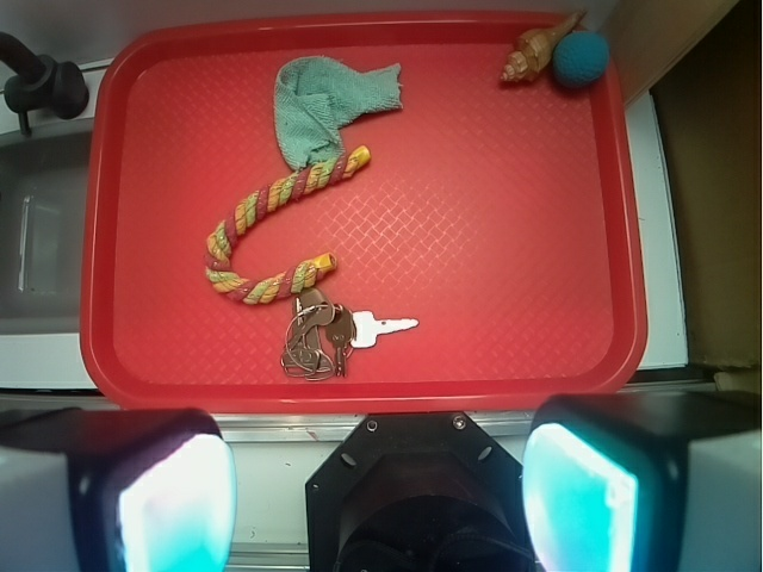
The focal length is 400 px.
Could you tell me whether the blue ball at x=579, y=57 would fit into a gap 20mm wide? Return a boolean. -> False
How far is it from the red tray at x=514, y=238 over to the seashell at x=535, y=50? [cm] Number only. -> 14
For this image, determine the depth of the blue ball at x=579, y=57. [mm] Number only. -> 265
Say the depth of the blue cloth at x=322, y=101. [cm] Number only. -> 28
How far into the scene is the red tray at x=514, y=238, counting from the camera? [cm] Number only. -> 29
